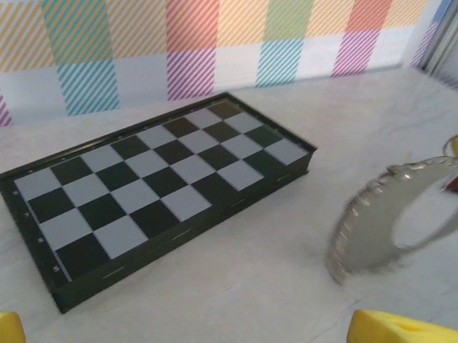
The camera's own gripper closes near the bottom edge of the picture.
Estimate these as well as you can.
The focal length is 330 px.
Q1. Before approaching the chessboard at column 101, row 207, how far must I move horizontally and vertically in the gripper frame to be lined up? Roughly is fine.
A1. left: 86 mm, then down: 85 mm

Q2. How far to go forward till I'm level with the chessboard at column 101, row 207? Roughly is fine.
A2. 246 mm

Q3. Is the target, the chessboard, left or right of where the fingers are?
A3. left

